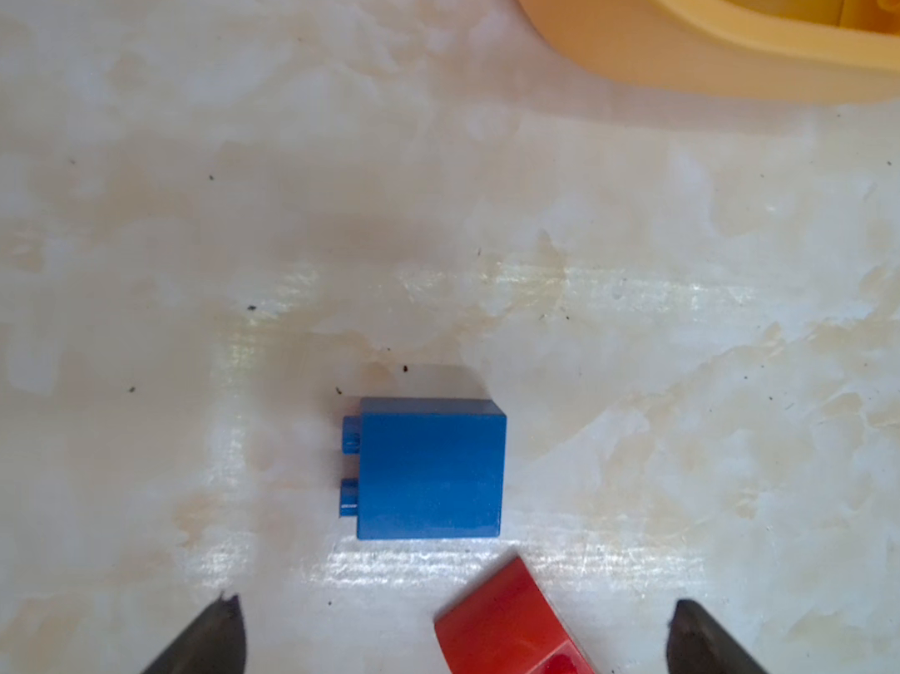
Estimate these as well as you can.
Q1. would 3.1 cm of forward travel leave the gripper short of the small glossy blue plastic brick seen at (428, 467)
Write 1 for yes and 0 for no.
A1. 1

